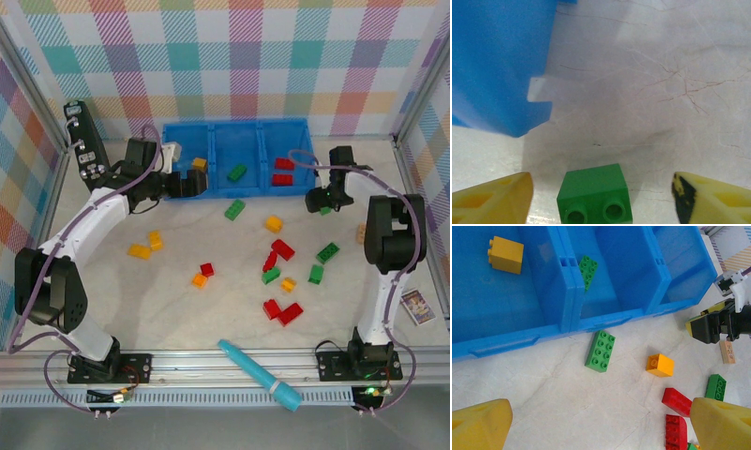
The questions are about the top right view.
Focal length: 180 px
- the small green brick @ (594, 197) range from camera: 3 in
